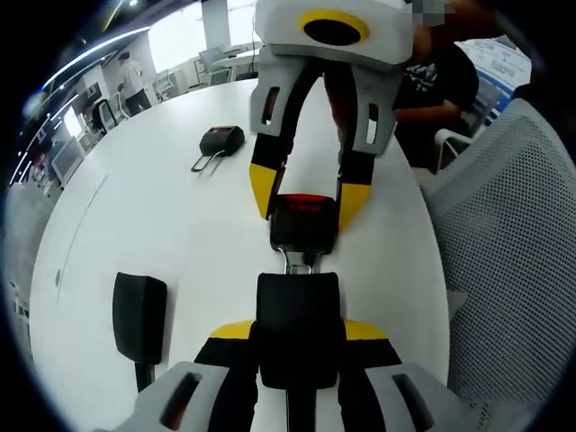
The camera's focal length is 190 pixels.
Which is at less depth: the spot at pixel (175,306) or the spot at pixel (211,223)? The spot at pixel (175,306) is closest.
How far does the spot at pixel (388,130) lie from the point of view of this shot, in centimetres? Looks like 10.3 cm.
How much distance separates the camera from the spot at pixel (435,281), in centimetres? It's about 12.9 cm away.
Which one is more in the foreground, the spot at pixel (243,124) or the spot at pixel (443,262)? Looks like the spot at pixel (443,262).
The spot at pixel (210,139) is less than 10 cm from camera, true? Yes or no? No
